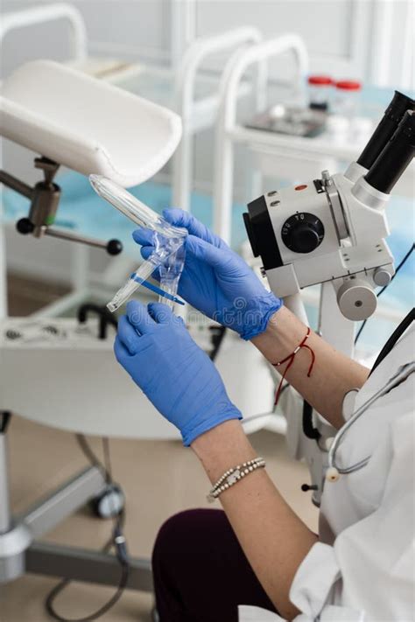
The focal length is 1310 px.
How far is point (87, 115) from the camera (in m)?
1.615
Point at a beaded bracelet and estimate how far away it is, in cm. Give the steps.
Location: (235, 477)
Opposite edges: (207, 496), (263, 457)
Size in the image = √((263 − 207)² + (496 − 457)²) = 68 px
Real size ≈ 6.8 cm
Depth = focal length × real size / size in the image = 1310 × 6.8 / 68 = 131.0 cm
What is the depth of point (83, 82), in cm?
165.1
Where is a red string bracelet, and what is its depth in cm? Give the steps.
Location: (290, 363)
Opposite edges: (274, 405), (309, 327)
Size in the image = √((309 − 274)² + (405 − 327)²) = 85 px
Real size ≈ 9.9 cm
Depth = focal length × real size / size in the image = 1310 × 9.9 / 85 = 152.6 cm
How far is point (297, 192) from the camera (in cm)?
139.7
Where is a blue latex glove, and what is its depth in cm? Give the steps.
Location: (217, 279)
Opposite edges: (163, 213), (266, 326)
Size in the image = √((266 − 163)² + (326 − 213)²) = 153 px
Real size ≈ 17.3 cm
Depth = focal length × real size / size in the image = 1310 × 17.3 / 153 = 148.1 cm
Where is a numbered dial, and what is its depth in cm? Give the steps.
Location: (302, 233)
Opposite edges: (283, 239), (322, 226)
Size in the image = √((322 − 283)² + (239 − 226)²) = 41 px
Real size ≈ 4.4 cm
Depth = focal length × real size / size in the image = 1310 × 4.4 / 41 = 140.6 cm
